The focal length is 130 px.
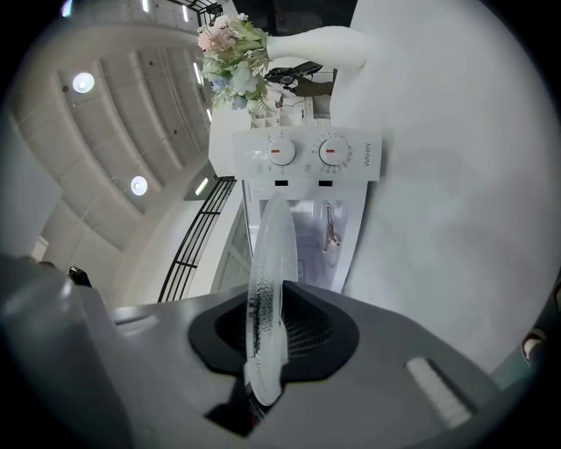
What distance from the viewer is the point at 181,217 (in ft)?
11.751

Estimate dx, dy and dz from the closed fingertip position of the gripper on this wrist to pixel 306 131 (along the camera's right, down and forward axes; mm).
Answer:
(41, -183, 59)

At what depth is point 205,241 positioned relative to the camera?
3.066m

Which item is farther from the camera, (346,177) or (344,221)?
(344,221)

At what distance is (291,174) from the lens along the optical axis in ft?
0.662

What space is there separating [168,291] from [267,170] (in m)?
3.715

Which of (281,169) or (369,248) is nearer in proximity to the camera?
(281,169)

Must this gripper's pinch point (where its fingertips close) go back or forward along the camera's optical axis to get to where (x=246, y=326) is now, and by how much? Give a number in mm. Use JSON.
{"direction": "back", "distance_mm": 40}

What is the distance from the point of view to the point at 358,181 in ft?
0.686

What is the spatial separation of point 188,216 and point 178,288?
2182 millimetres

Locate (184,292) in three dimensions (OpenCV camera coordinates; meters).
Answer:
(-2.133, 1.527, 2.322)

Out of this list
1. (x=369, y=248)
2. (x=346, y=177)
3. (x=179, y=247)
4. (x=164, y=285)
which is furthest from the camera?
(x=179, y=247)

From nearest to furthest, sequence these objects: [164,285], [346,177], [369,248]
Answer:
[346,177], [369,248], [164,285]

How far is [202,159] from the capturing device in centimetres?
540.1

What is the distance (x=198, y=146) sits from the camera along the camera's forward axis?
5.477 m

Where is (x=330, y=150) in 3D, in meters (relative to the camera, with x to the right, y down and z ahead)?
(0.069, -0.103, 0.169)

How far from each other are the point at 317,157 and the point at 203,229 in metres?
3.765

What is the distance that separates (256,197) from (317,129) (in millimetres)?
158

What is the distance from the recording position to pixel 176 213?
365.5 cm

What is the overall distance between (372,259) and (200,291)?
3.008m

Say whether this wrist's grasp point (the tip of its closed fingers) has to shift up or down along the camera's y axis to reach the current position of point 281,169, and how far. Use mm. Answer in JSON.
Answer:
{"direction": "up", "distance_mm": 135}

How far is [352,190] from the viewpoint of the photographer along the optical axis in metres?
0.221

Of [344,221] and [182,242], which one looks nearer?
[344,221]

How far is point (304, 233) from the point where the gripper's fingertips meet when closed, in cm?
49.7

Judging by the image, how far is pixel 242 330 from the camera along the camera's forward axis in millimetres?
66

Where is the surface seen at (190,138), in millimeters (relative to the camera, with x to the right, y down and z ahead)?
(-4276, -3963, 4862)

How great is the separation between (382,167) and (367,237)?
13.8 cm
